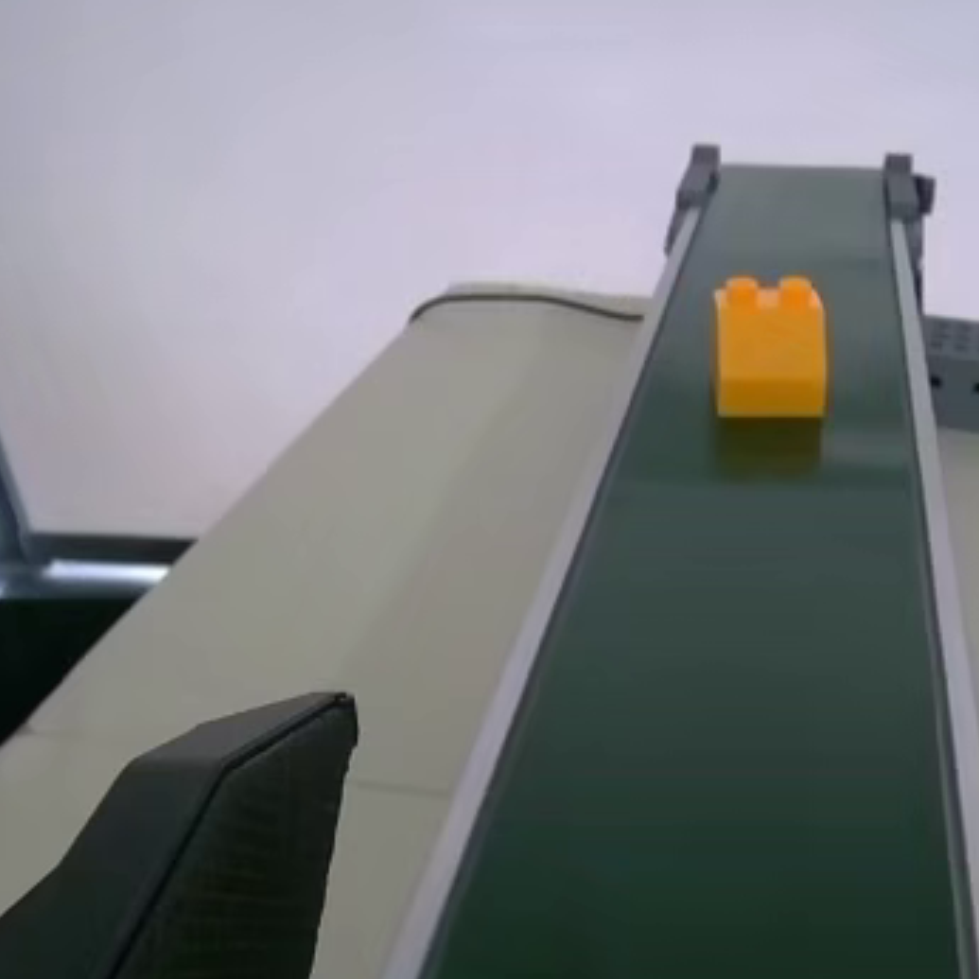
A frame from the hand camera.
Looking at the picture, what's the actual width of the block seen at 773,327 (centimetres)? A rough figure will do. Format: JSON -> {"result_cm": 3}
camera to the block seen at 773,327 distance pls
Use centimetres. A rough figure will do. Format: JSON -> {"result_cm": 30}
